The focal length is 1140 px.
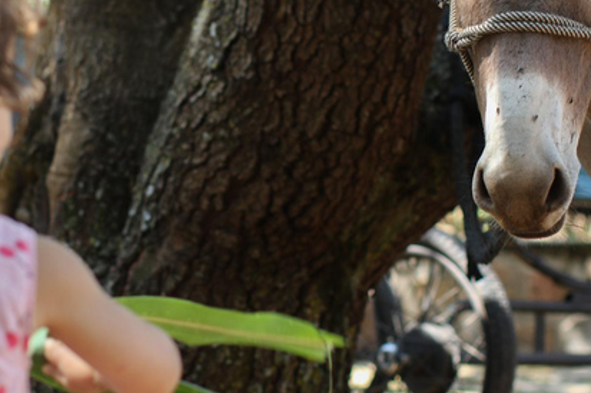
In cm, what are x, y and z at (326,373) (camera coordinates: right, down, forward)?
(10, 57, 372)

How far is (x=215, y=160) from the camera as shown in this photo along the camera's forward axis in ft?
11.1

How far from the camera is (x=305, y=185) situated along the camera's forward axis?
3.40 m

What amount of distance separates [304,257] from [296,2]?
0.81 meters

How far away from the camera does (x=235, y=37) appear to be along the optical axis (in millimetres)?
3307

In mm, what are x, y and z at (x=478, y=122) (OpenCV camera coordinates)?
(560, -229, 3537)

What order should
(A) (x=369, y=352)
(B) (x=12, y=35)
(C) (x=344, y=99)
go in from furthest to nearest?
(A) (x=369, y=352), (C) (x=344, y=99), (B) (x=12, y=35)

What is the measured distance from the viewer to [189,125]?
3401 mm

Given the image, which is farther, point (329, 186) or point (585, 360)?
point (585, 360)

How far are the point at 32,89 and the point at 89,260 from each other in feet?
6.75

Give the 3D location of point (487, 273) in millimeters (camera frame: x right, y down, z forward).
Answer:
(790, 319, 4790)

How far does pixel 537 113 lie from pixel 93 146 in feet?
5.91

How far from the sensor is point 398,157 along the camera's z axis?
3.53m

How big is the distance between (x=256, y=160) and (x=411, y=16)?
2.01 ft

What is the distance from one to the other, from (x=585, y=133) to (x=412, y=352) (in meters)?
1.92

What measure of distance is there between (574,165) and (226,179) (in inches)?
51.2

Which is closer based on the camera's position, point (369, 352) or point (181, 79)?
point (181, 79)

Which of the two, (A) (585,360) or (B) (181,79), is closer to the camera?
(B) (181,79)

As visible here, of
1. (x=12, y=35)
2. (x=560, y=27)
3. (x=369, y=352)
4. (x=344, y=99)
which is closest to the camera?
(x=12, y=35)

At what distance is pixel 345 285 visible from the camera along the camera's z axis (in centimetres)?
370

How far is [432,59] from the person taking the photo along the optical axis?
3728 mm

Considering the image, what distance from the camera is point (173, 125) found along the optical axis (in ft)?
11.3

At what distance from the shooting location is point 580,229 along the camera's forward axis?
3272 mm
